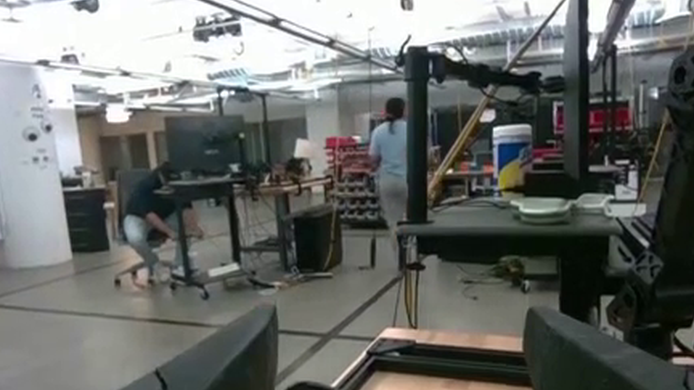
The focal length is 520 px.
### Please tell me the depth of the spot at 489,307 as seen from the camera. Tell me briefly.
Close to 319 centimeters.

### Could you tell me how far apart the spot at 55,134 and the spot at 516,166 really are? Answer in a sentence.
That's roughly 518 centimeters.

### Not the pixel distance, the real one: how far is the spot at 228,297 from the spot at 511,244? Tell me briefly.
Looks like 326 centimeters.

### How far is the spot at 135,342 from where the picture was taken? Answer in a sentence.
It's about 323 centimeters away.

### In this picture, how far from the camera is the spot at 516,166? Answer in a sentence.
Its depth is about 139 centimeters.

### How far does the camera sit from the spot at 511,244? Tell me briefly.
Estimated at 101 centimeters.

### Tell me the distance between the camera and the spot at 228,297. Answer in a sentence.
The depth is 395 centimeters.

